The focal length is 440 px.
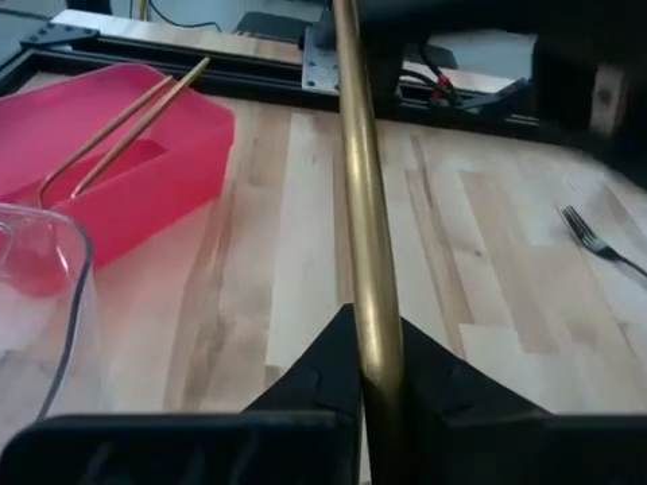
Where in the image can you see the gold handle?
[367,243]

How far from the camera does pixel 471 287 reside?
1.093 feet

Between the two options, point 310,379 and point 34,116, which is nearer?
point 310,379

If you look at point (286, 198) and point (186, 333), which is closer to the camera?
point (186, 333)

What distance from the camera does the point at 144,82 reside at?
0.36 metres

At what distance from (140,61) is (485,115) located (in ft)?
1.30

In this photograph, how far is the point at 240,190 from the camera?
374 millimetres

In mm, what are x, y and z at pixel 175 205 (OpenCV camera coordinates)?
(-109, -27, 324)

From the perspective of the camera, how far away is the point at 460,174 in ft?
1.45

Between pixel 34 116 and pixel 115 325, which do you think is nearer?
pixel 115 325

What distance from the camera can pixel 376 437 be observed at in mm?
72

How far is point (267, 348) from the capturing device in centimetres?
27.1

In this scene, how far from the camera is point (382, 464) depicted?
71mm

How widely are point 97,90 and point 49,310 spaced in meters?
0.18

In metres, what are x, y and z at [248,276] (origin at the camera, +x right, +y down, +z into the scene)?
(-0.053, 0.024, 0.309)

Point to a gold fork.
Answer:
(356, 202)

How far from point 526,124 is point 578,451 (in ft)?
1.77

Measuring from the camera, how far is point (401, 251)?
350mm

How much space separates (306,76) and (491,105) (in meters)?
0.21
